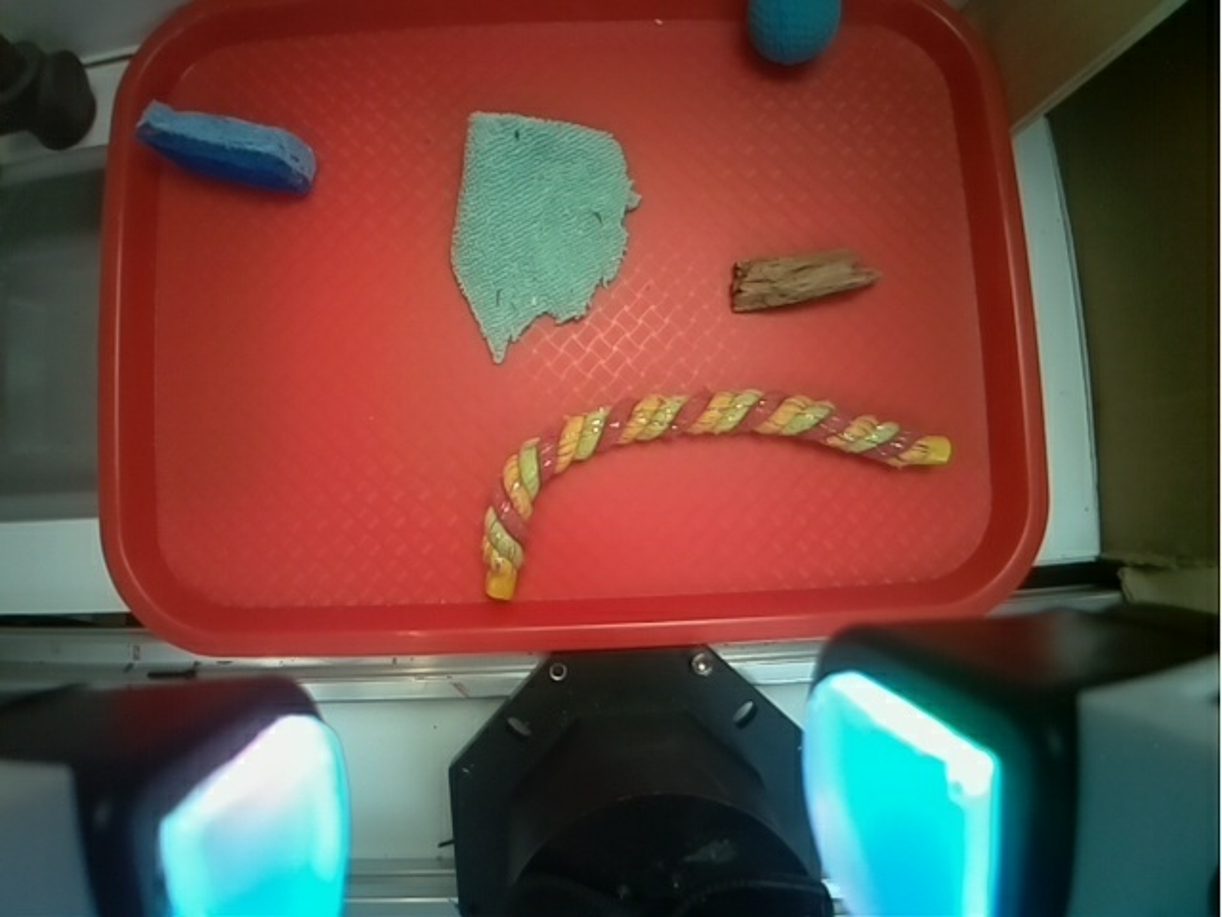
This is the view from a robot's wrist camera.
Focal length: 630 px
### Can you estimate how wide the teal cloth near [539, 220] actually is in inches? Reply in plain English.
3 inches wide.

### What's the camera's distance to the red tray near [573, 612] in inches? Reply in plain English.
I'd estimate 10 inches.

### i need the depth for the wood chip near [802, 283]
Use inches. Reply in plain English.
Looks like 11 inches.

